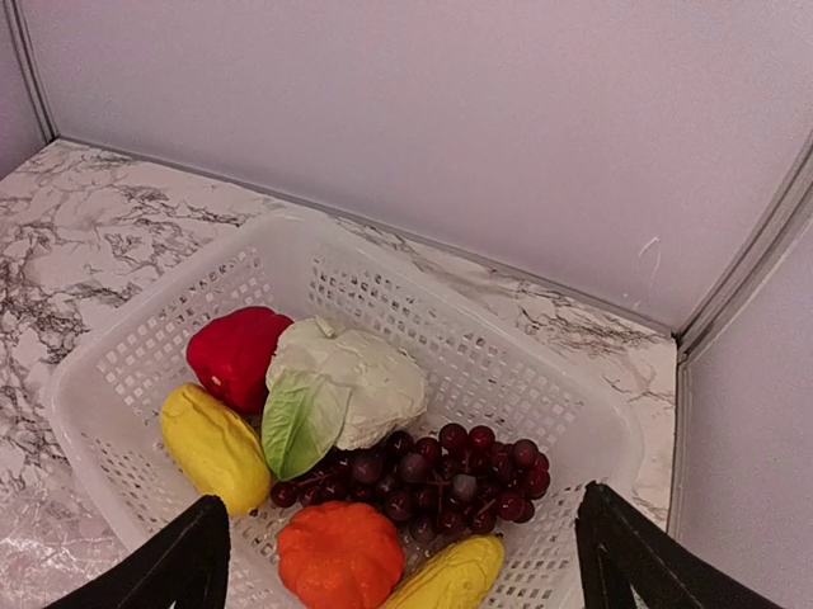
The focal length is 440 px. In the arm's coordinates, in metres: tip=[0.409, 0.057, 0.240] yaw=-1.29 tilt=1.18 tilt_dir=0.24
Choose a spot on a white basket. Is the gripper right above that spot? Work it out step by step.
White basket: pixel (295, 263)
Spot straight below the gripper: (372, 582)
Gap right in the image: about -0.073 m
Gap up in the image: about 0.254 m
Image right, in the arm's axes = (cos(yaw), sin(yaw)) = (cos(-1.29), sin(-1.29)) = (0.277, -0.961)
Image up, in the arm's axes = (-sin(yaw), cos(yaw)) = (0.961, 0.277)
Move = gap right * image right + gap up * image up = -0.073 * (0.277, -0.961) + 0.254 * (0.961, 0.277) = (0.224, 0.141) m
New position = tip + move = (0.409, 0.057) + (0.224, 0.141) = (0.633, 0.198) m
Distance to move = sqrt(0.224^2 + 0.141^2) = 0.265 m
Lined up (within 0.02 m)? 0.265 >= 0.02, so no
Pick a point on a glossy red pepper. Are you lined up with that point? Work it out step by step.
Glossy red pepper: pixel (230, 354)
Spot straight below the gripper: (372, 582)
Gap right in the image: about -0.106 m
Gap up in the image: about 0.150 m
Image right, in the arm's axes = (cos(yaw), sin(yaw)) = (cos(-1.29), sin(-1.29)) = (0.277, -0.961)
Image up, in the arm's axes = (-sin(yaw), cos(yaw)) = (0.961, 0.277)
Move = gap right * image right + gap up * image up = -0.106 * (0.277, -0.961) + 0.150 * (0.961, 0.277) = (0.115, 0.143) m
New position = tip + move = (0.409, 0.057) + (0.115, 0.143) = (0.524, 0.200) m
Distance to move = sqrt(0.115^2 + 0.143^2) = 0.184 m
Lined up (within 0.02 m)? 0.184 >= 0.02, so no
